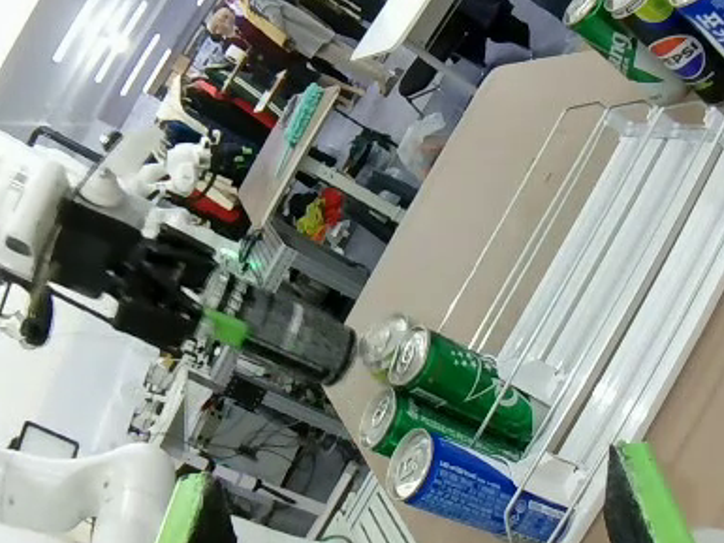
Question: Suppose the photo is turned upside down. Does the blue can at (715, 0) end up nearer the bottom than the green can at (448, 376)?
Answer: yes

Question: For the quickest grab of the blue can at (715, 0), should the gripper parked at the left or right edge of the picture be used?
Answer: right

Question: Suppose the blue can at (715, 0) was accidentally set down in the green can at (448, 376)'s spot. To return it, should it go right or left in this view?
Answer: right

Question: Suppose someone pokes the rack at (619, 277) so it slides left in the picture; does it go away from the centre or toward the centre of the frame?
Answer: toward the centre

